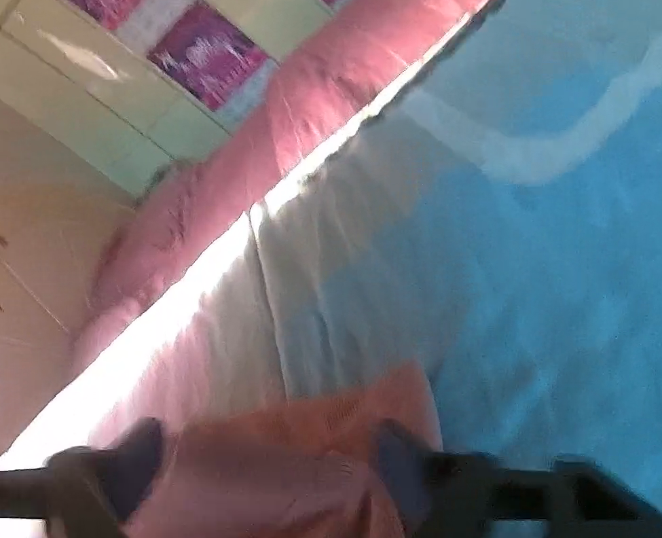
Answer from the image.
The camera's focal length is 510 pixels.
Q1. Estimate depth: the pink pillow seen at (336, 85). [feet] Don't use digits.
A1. four feet

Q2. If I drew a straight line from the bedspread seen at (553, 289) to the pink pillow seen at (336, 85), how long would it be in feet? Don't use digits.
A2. four feet

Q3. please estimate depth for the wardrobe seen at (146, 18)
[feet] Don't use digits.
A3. six feet

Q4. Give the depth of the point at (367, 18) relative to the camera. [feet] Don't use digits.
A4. four feet

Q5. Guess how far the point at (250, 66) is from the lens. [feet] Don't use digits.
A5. seven feet

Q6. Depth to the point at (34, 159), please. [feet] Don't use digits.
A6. six feet

